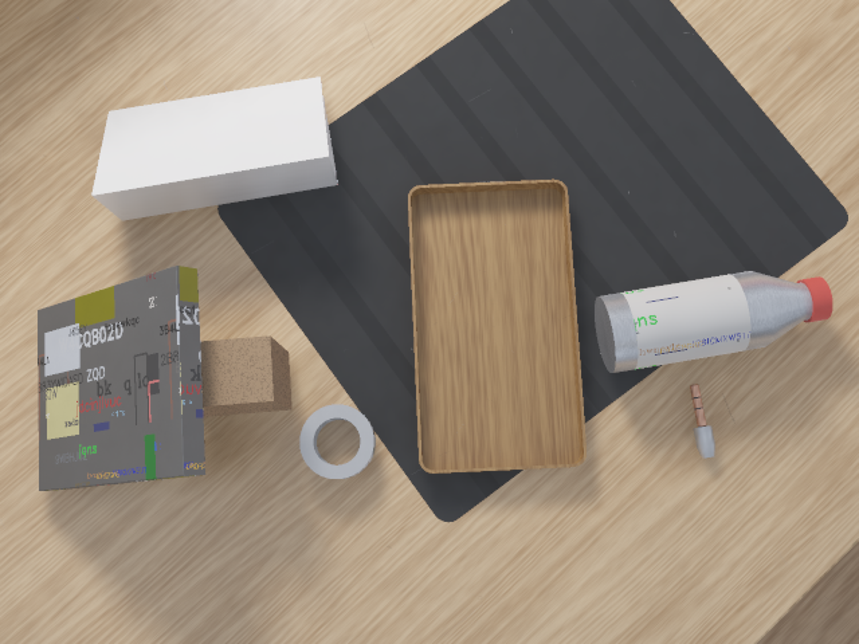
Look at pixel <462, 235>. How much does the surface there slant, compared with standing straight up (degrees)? 90 deg
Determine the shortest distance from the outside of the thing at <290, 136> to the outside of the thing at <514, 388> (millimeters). 54 millimetres
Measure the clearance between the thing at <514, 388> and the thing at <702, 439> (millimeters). 77 millimetres
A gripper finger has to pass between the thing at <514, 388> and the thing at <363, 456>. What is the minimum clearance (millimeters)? 30 millimetres
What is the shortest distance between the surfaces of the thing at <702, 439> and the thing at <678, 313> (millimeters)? 20 millimetres
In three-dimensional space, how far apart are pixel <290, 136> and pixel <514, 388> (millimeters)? 235 millimetres
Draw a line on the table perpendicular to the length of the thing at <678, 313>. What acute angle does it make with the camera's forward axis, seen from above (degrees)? 10 deg
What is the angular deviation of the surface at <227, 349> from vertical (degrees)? 90 deg
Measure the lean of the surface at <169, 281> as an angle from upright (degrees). 54 deg
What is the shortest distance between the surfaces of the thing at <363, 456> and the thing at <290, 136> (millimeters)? 160 millimetres
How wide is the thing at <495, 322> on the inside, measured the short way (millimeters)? 110 millimetres
